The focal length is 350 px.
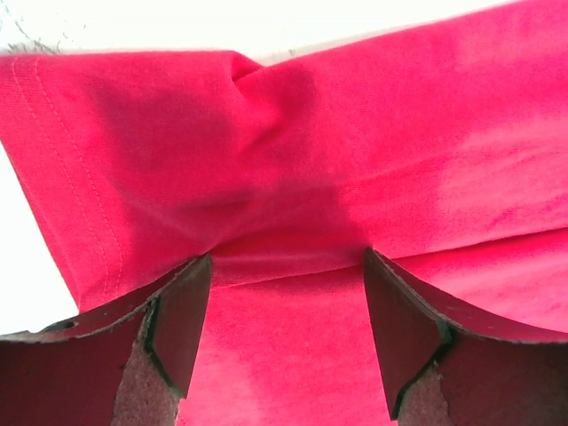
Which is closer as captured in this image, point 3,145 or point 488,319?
point 488,319

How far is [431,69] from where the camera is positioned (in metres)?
0.124

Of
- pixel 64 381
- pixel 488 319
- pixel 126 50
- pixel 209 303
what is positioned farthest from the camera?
pixel 209 303

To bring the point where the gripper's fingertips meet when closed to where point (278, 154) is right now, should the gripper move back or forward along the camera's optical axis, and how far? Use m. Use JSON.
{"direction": "back", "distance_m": 0.019}

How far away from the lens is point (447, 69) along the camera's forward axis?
0.124m

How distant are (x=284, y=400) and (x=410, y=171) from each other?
13.4cm

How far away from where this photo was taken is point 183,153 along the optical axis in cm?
12.9

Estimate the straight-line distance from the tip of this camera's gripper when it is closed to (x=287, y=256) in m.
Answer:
0.003

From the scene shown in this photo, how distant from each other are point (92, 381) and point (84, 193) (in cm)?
9.2

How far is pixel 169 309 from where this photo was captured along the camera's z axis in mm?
97

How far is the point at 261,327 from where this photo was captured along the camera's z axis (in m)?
0.164

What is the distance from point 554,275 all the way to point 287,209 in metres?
0.133

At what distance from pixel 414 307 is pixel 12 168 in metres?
0.145

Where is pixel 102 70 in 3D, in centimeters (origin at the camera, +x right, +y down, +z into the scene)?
(-6.3, -4.9, 11.6)

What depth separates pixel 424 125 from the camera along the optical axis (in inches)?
5.06

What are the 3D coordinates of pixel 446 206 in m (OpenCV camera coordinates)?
(0.066, -0.003, 0.144)

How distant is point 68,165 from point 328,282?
11.5 centimetres

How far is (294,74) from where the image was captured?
0.396ft

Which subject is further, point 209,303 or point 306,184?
point 209,303

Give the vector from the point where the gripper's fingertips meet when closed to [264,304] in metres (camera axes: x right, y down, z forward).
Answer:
(-0.010, 0.023, 0.011)

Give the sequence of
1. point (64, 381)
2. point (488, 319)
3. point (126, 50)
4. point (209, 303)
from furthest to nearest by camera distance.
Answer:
point (209, 303) > point (126, 50) > point (488, 319) > point (64, 381)

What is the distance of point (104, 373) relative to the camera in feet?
0.207

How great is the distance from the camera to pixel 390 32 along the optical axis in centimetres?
12.4

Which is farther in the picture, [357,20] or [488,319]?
[357,20]

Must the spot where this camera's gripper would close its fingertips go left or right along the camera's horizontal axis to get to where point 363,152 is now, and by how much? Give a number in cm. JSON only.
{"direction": "right", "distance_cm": 3.0}

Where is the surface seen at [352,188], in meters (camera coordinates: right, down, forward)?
(0.025, -0.010, 0.136)

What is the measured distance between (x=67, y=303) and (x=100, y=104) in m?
0.088
